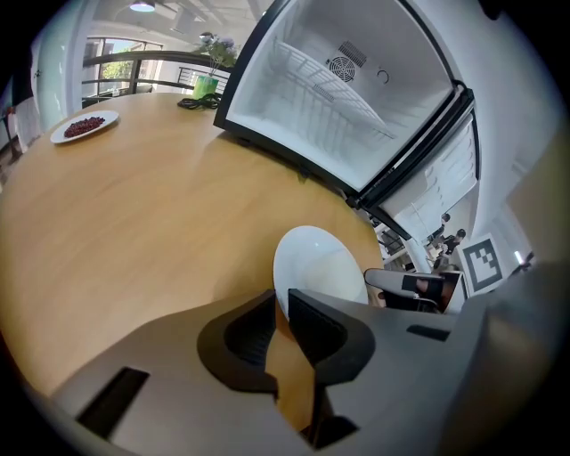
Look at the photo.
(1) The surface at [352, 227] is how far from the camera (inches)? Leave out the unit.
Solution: 11.7
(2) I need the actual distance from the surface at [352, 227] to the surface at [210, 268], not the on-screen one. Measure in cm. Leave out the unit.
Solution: 29.8
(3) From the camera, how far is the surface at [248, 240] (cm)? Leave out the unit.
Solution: 14.5
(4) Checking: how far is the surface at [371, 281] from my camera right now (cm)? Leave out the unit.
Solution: 16.3
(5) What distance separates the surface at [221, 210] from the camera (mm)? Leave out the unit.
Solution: 149
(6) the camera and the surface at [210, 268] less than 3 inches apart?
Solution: nope
